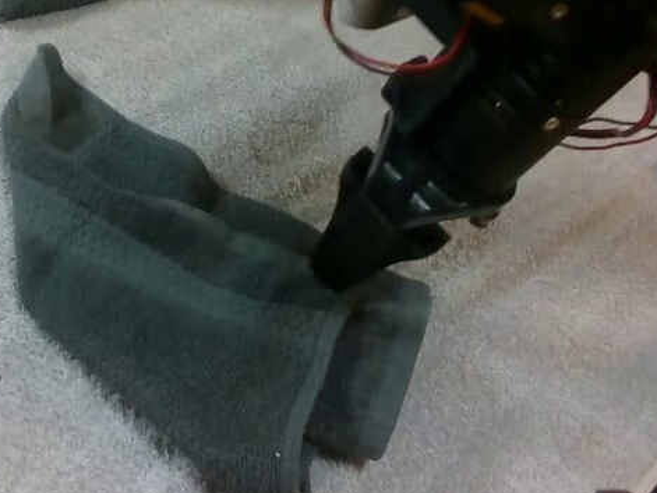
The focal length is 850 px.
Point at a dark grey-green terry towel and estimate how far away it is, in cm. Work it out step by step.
Pixel: (175, 284)
Opposite edges: (12, 189), (391, 432)
Apparent span = √((391 - 12)² + (432 - 189)²) = 450 px
Physical span ≈ 20.0 cm
Depth = focal length · physical span / apparent span = 850 · 20.0 / 450 = 37.8 cm
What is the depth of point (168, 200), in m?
0.397
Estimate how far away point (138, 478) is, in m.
0.332
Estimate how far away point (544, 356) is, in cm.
41.8
